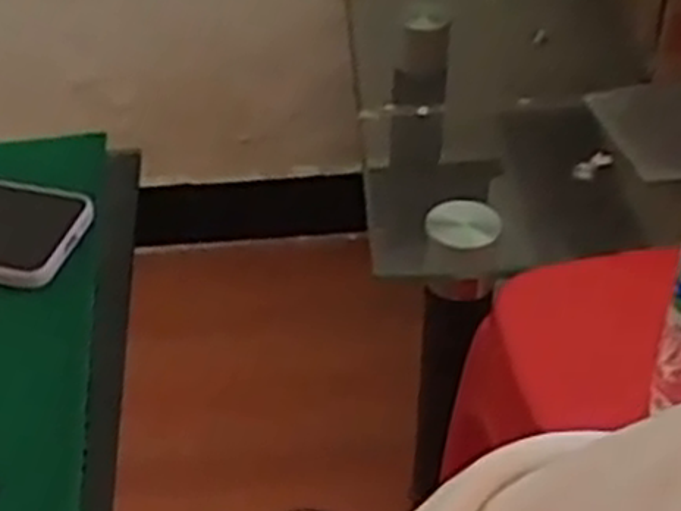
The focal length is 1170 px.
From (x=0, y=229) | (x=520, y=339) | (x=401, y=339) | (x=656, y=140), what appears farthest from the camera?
(x=401, y=339)

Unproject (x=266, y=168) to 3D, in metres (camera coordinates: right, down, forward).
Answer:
(-0.109, -0.129, 1.726)

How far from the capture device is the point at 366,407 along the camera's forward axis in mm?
1632

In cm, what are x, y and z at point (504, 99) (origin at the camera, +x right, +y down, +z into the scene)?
(20.5, -19.6, 148.4)

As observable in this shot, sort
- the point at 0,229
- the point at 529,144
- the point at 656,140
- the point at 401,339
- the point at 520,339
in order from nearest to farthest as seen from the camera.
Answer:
the point at 0,229
the point at 520,339
the point at 656,140
the point at 529,144
the point at 401,339

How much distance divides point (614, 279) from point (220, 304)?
0.780 meters

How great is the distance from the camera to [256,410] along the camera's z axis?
1.646m

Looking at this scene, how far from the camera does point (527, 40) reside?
142.0 centimetres

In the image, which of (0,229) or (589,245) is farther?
(589,245)

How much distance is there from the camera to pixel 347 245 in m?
1.782

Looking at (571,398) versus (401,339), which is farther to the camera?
(401,339)

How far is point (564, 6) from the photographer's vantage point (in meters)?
1.411

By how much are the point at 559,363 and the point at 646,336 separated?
8.5cm

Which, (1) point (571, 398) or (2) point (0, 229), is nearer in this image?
(2) point (0, 229)

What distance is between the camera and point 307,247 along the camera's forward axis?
1.775 meters

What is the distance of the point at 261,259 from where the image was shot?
69.64 inches

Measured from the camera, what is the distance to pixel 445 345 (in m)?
1.215

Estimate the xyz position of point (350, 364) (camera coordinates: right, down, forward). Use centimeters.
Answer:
(1.4, 15.8, 168.7)

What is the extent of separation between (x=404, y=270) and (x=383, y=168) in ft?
1.994

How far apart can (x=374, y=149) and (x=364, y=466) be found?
0.477 meters

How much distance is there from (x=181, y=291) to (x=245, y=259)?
0.112 metres

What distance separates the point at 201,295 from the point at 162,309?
0.065 meters

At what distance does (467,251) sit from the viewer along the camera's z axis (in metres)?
1.144
